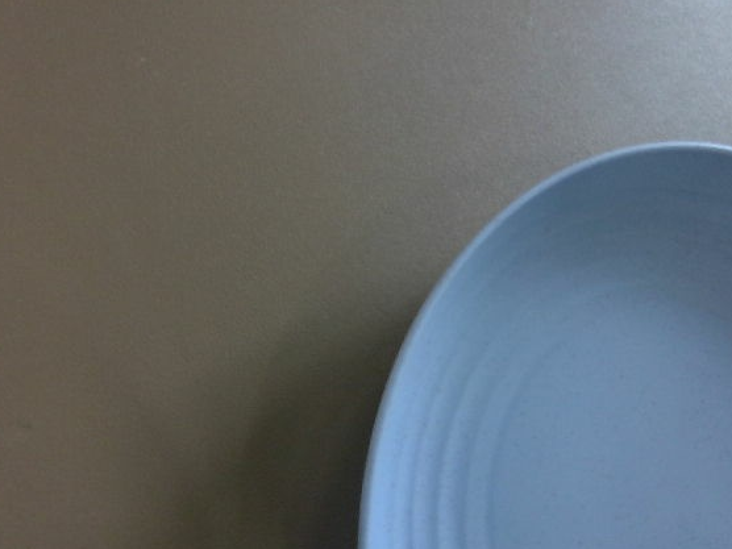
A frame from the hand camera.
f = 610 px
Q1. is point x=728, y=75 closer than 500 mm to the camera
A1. yes

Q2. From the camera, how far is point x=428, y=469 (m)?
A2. 0.162

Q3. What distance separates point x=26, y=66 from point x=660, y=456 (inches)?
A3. 8.5

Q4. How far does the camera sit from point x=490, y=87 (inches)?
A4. 8.1

